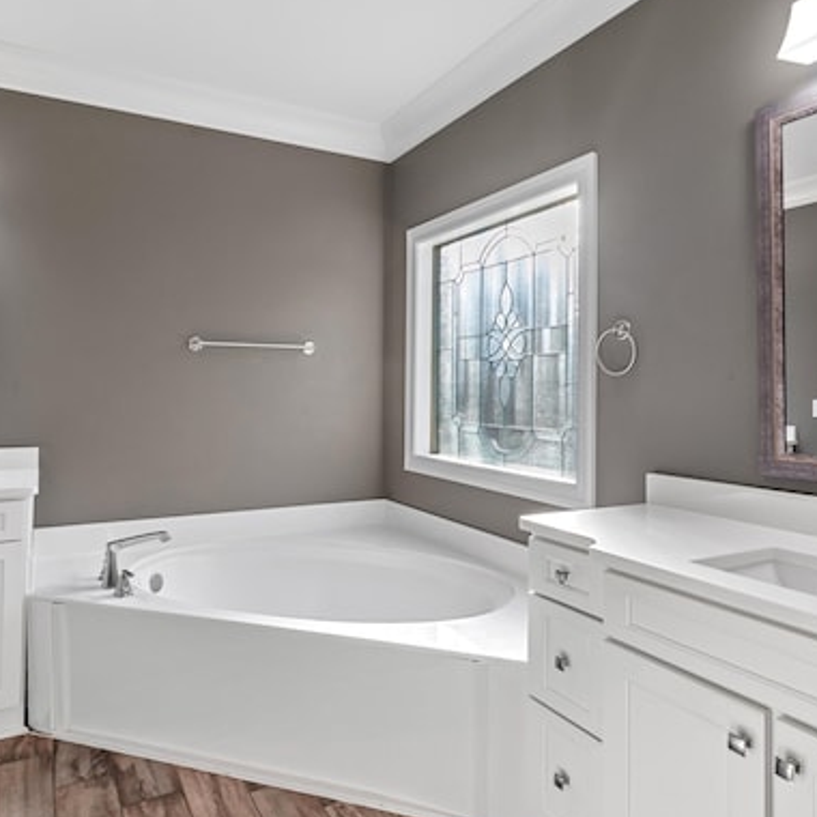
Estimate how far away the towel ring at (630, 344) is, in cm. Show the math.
Endpoints: (616, 320), (616, 378)
Actual span ≈ 18.8 cm
Span in the image = 378 - 320 = 58 px
Focal length ≈ 670 px
Distance = focal length · actual span / span in the image = 670 · 18.8 / 58 = 217.2 cm
